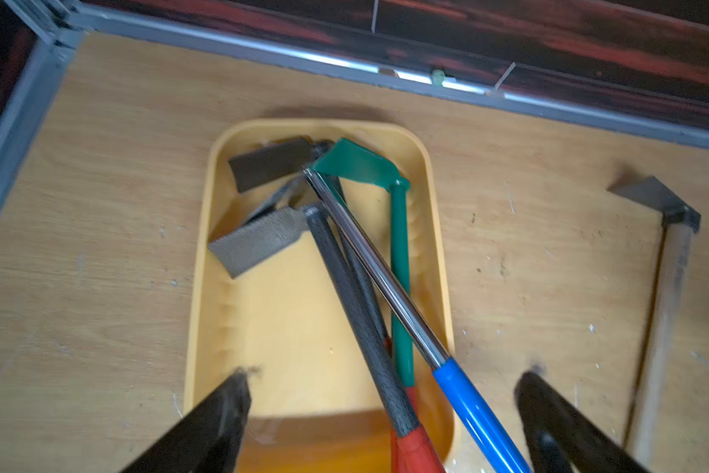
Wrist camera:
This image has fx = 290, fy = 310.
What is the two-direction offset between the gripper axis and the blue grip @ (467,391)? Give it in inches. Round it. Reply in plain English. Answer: In the gripper's frame, pointing the fingers straight at the blue grip @ (467,391) calls for a shift of 3 in to the right and 6 in down.
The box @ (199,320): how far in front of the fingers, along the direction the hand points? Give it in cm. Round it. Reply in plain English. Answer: Along the gripper's pointing direction, the box @ (199,320) lies ahead of the fingertips by 14 cm.
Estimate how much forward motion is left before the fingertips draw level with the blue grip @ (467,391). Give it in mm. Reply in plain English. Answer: The blue grip @ (467,391) lies ahead of the gripper tips, along the gripper axis, by 105 mm.
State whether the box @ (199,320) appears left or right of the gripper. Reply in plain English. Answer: To bring the tool in line with the box @ (199,320), nudge it left.
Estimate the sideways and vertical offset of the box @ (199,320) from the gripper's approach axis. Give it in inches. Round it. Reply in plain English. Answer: To center the box @ (199,320) on the tool axis, the gripper moves 6 in to the left and 4 in down.
